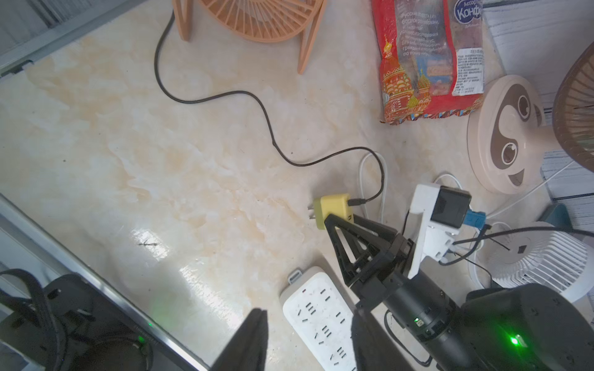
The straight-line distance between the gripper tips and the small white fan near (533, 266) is seventeen inches.
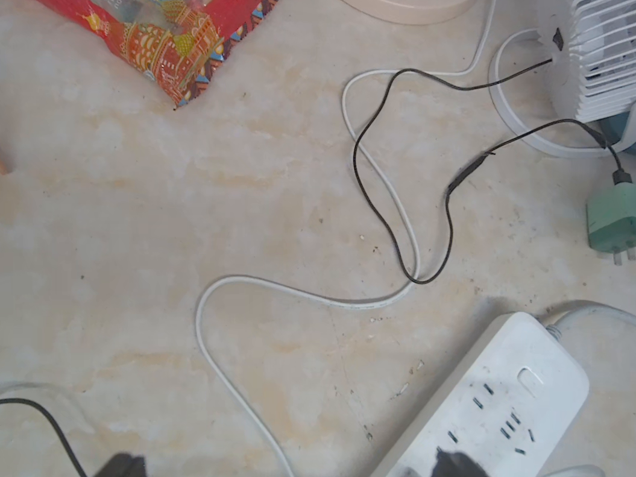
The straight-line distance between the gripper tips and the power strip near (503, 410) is ten inches.
